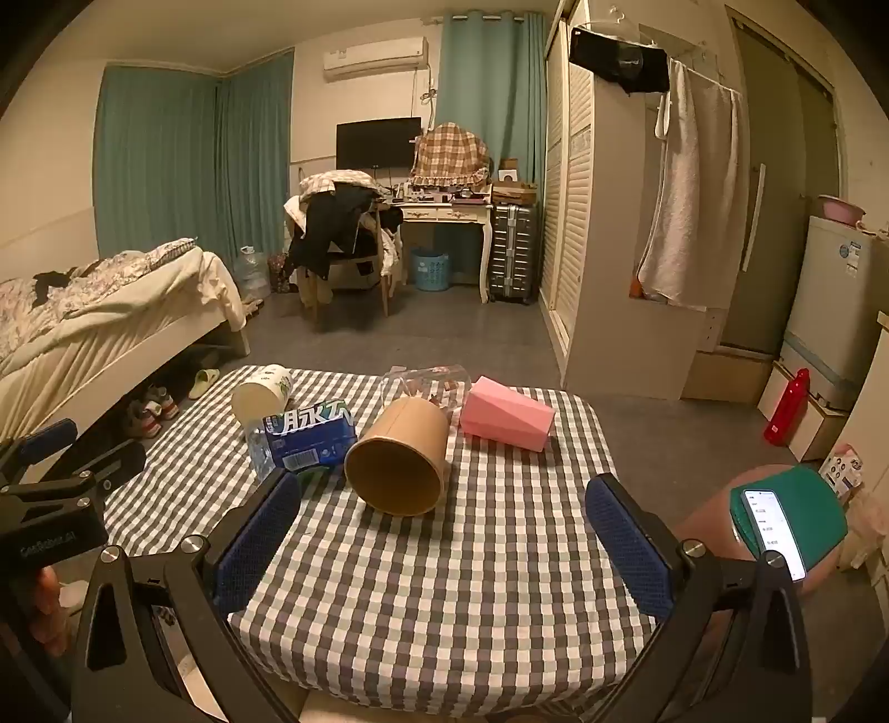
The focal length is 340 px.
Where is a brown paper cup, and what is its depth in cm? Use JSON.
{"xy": [396, 465], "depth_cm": 33.9}
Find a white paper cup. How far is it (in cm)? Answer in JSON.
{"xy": [264, 395], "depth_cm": 36.4}
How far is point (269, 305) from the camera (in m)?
2.407
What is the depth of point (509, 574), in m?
0.240
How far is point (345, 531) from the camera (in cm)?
27.5
